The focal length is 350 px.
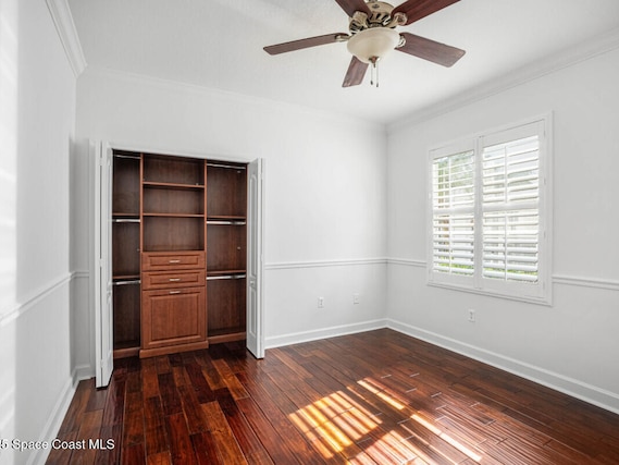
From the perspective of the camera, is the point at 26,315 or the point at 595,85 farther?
the point at 595,85

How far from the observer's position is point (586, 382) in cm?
270

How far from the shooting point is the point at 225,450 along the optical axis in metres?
2.08

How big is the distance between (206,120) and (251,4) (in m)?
1.64

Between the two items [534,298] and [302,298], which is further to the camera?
[302,298]

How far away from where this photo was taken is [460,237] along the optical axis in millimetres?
3709

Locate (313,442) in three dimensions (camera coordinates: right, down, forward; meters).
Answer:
(0.03, 1.29, 2.16)

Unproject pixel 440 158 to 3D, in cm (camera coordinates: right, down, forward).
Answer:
(150, -85, 401)

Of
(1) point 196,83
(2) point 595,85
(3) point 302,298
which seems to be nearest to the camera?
(2) point 595,85

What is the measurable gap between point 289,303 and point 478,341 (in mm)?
2042

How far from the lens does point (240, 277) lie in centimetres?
421

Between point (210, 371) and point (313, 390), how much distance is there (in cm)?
100

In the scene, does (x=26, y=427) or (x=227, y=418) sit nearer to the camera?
(x=26, y=427)

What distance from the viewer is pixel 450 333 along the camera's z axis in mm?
3843

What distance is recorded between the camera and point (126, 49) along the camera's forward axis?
9.54 feet

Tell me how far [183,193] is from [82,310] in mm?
1495

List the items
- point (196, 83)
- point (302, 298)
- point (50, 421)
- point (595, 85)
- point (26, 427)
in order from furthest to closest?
point (302, 298) → point (196, 83) → point (595, 85) → point (50, 421) → point (26, 427)

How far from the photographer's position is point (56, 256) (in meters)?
2.41

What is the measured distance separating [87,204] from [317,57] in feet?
7.74

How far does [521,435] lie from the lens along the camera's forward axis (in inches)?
87.1

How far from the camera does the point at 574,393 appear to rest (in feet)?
9.02

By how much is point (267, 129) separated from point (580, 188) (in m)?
3.04

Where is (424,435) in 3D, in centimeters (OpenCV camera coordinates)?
(73, 129, 222)
